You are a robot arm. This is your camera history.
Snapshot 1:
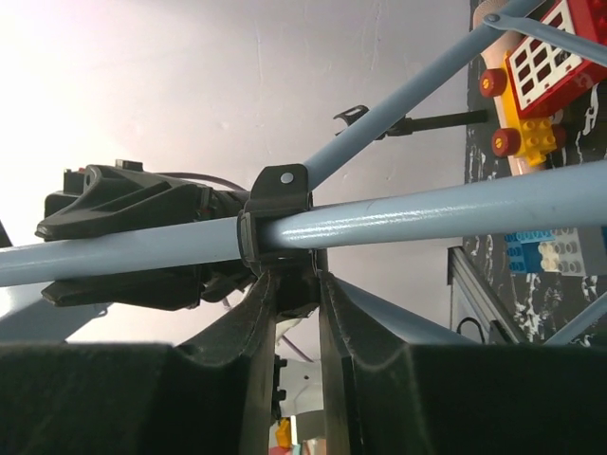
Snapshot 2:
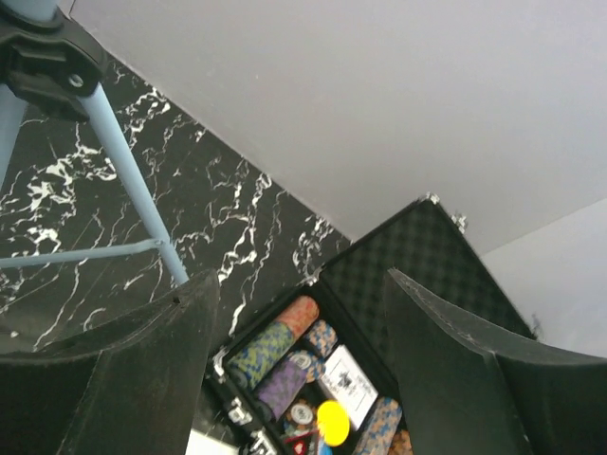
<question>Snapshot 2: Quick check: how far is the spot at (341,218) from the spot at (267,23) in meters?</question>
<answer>Approx. 0.361 m.</answer>
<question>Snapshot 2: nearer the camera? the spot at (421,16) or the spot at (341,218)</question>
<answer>The spot at (421,16).</answer>
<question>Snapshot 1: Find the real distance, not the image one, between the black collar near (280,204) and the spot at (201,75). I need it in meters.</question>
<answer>Approx. 0.574 m.</answer>
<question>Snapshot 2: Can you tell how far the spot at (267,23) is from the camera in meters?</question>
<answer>Approx. 0.511 m.</answer>
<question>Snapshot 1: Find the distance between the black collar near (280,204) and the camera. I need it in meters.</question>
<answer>Approx. 0.149 m.</answer>
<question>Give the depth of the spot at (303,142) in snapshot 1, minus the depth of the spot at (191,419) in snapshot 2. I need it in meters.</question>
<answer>0.568 m.</answer>
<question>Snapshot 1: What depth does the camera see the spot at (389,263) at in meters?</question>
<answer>Approx. 0.797 m.</answer>
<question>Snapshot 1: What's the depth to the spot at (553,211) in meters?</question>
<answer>Approx. 0.092 m.</answer>
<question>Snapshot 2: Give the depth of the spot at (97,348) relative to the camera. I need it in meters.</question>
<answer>Approx. 0.072 m.</answer>
